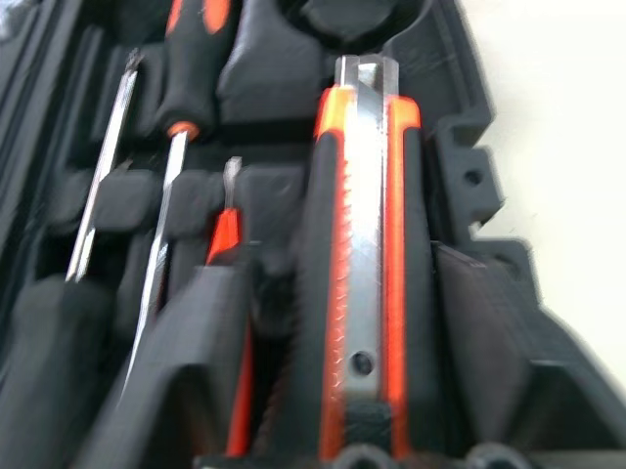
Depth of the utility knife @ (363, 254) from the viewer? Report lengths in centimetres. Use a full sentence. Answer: The picture puts the utility knife @ (363, 254) at a depth of 9.7 cm.
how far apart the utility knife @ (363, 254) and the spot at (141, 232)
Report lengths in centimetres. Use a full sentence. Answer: The actual distance between the utility knife @ (363, 254) and the spot at (141, 232) is close to 6.5 cm.
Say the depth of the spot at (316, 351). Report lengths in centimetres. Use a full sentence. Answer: In camera coordinates, the spot at (316, 351) has a depth of 8.6 cm.
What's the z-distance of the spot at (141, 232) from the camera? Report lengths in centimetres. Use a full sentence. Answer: The picture puts the spot at (141, 232) at a depth of 11.2 cm.
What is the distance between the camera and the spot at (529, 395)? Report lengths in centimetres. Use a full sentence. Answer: Along the camera's viewing axis, the spot at (529, 395) is 6.4 cm out.
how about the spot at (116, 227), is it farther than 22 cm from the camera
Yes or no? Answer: no
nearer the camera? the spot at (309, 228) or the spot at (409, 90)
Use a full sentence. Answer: Comparing the spot at (309, 228) and the spot at (409, 90), the smaller distance from the camera belongs to the spot at (309, 228).
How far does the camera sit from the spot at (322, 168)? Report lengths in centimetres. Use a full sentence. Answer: Seen from the camera, the spot at (322, 168) lies at a depth of 10.8 cm.
